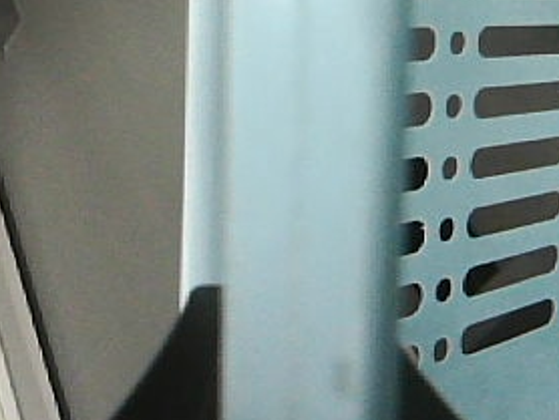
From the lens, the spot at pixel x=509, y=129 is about 28.2 centimeters away.
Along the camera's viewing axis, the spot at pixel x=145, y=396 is 9.1 centimeters out.
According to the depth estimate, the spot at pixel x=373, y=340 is 7.8 centimeters from the camera.
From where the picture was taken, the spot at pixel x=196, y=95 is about 23.4 centimeters away.
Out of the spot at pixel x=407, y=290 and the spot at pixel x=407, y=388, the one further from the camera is the spot at pixel x=407, y=290.
